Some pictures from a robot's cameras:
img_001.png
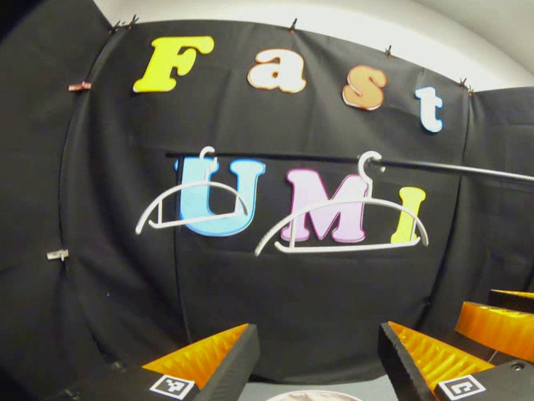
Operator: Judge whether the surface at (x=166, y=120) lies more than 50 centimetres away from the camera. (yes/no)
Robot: yes
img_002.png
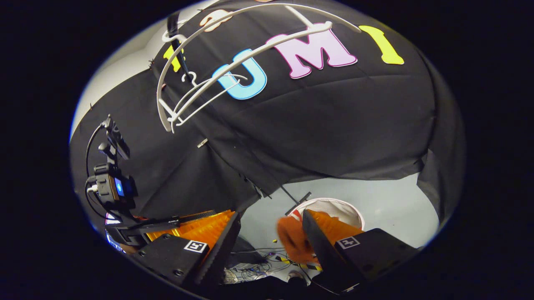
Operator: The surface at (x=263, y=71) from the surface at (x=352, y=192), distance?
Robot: 116 centimetres
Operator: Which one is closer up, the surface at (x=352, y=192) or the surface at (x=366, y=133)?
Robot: the surface at (x=366, y=133)
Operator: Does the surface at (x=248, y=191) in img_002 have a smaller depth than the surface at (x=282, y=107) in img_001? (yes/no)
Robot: no
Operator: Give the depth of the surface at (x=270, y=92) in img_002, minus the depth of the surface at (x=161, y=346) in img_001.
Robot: -16 centimetres
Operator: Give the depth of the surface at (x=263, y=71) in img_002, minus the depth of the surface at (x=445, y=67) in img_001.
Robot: -22 centimetres
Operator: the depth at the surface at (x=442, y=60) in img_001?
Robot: 77 centimetres
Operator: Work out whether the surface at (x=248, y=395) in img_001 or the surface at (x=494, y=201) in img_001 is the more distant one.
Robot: the surface at (x=248, y=395) in img_001
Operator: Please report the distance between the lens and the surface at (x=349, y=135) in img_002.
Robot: 67 centimetres
